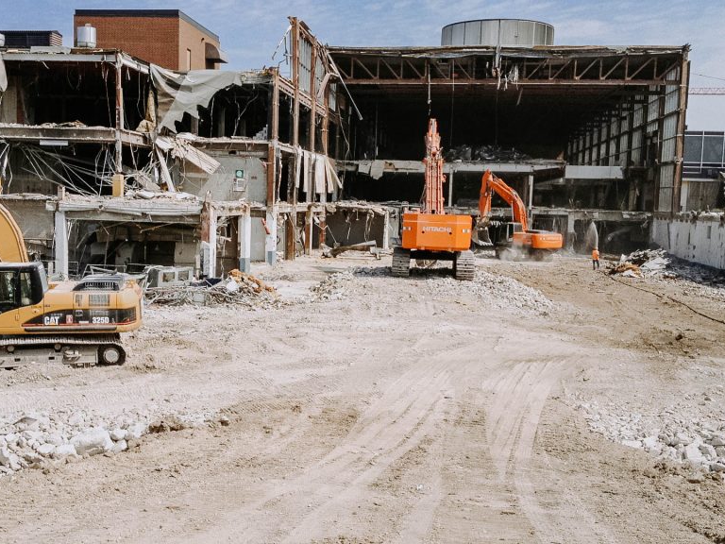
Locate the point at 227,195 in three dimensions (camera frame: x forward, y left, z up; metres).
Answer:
(31.71, 5.77, 3.24)

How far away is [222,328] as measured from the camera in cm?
1659

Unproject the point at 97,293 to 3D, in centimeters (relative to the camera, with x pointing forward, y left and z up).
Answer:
(1239, 444, -36)

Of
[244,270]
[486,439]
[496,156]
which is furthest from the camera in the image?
[496,156]

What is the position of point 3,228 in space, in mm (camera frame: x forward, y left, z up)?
(14519, 7102, 868)

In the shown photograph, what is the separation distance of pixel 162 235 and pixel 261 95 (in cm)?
1062

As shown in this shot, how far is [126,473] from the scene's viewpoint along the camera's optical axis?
8158 millimetres

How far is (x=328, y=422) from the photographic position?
407 inches

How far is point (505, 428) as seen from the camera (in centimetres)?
1028

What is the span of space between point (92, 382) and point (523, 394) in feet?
22.6

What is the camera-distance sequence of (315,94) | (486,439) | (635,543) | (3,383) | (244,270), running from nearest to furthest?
(635,543), (486,439), (3,383), (244,270), (315,94)

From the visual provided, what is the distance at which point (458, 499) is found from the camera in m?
7.76

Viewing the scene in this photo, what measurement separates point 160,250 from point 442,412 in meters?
17.2

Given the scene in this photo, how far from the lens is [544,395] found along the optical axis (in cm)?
1207

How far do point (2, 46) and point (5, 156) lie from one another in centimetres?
422

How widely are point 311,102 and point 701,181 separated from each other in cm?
2194

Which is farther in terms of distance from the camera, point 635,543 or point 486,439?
point 486,439

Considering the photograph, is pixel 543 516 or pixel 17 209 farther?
pixel 17 209

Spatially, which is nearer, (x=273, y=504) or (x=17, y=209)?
(x=273, y=504)

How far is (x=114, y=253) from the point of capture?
25.7m

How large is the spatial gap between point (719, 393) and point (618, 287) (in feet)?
49.4

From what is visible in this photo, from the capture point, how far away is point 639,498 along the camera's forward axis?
7.86m

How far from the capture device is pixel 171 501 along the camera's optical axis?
7.45m
